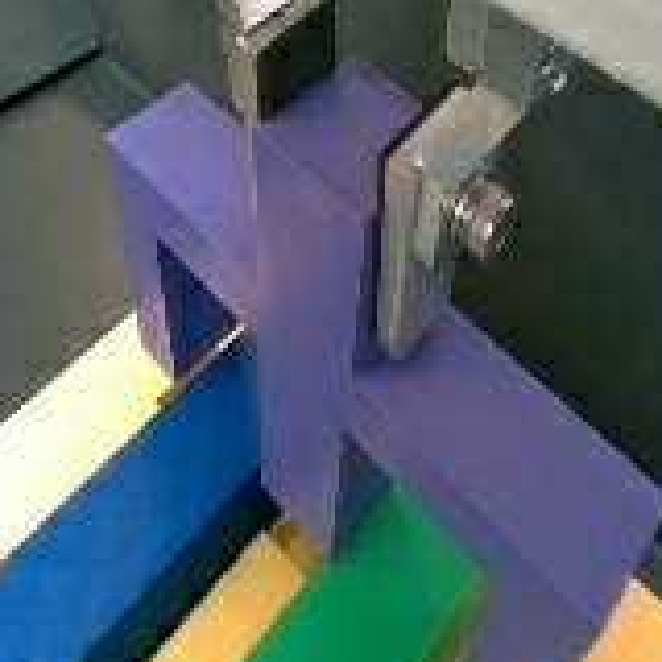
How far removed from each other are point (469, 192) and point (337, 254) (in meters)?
0.03

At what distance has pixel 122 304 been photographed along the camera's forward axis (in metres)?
0.35

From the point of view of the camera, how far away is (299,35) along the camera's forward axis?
13.4cm

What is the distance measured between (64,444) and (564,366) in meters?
0.22

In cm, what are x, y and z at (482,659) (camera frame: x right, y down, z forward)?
(3.7, 6.1, 15.5)

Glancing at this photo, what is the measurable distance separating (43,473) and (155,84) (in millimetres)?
274

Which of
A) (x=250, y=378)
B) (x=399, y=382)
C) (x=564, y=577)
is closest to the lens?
(x=564, y=577)

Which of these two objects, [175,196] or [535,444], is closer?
[535,444]

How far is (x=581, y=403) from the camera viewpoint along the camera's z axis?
0.30m

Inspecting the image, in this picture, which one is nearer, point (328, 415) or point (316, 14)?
point (316, 14)

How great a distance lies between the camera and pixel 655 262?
26.7 centimetres

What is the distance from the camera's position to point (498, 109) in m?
0.12

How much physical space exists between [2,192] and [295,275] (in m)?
0.33

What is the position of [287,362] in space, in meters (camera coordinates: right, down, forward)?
(-0.011, 0.006, 0.163)

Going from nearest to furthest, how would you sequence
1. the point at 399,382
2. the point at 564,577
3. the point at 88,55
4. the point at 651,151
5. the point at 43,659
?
the point at 564,577 < the point at 399,382 < the point at 43,659 < the point at 651,151 < the point at 88,55

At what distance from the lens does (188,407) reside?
21.9 cm

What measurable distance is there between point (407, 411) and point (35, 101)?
40.0cm

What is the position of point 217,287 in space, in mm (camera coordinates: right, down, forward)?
(-31, -9, 175)

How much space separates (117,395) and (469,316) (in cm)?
17.7

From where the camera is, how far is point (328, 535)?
183 mm

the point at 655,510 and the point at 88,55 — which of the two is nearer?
the point at 655,510

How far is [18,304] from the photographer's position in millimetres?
351

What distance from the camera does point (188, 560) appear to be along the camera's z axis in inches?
7.80
